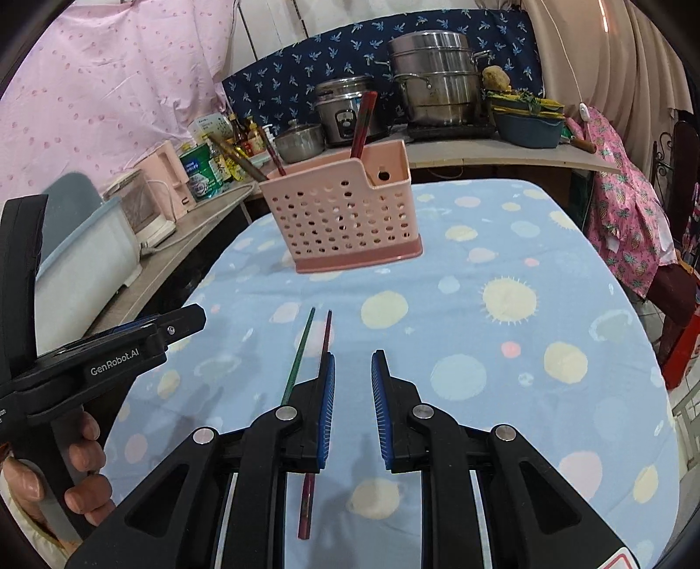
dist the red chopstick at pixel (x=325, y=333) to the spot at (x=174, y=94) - 120.0 cm
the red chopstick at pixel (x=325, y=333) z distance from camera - 29.2 cm
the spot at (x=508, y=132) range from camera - 57.8 cm
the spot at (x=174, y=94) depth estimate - 70.7 cm
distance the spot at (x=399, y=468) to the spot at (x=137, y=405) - 39.7 cm
